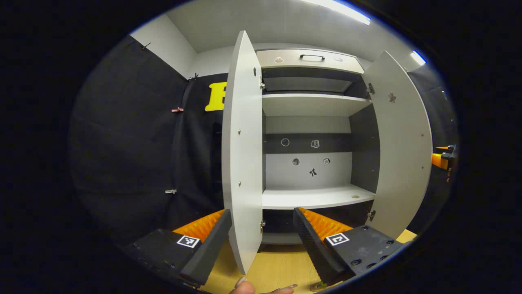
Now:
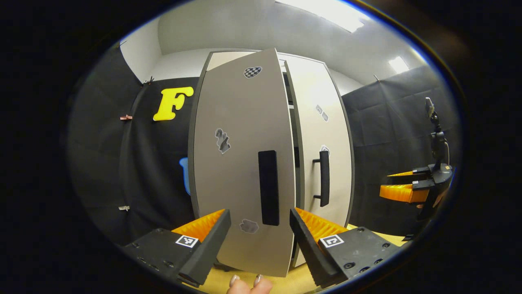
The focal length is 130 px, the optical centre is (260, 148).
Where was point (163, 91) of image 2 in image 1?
[211, 85]
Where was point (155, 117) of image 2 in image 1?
[206, 108]
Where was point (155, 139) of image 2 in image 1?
[208, 128]
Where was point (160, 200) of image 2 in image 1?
[210, 182]
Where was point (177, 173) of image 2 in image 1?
hidden
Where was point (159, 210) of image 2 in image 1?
[207, 191]
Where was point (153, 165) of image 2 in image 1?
[206, 150]
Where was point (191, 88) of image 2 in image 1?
hidden
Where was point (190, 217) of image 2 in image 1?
hidden
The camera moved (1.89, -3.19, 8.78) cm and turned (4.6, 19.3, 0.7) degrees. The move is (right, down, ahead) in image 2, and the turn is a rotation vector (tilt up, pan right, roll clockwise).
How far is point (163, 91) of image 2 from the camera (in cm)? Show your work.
Same point in image 1: (211, 85)
Lens distortion: too large to triangulate
Estimated depth ≈ 69.3 cm
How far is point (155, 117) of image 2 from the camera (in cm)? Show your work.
Same point in image 1: (206, 108)
Lens distortion: too large to triangulate
Estimated depth ≈ 65.8 cm
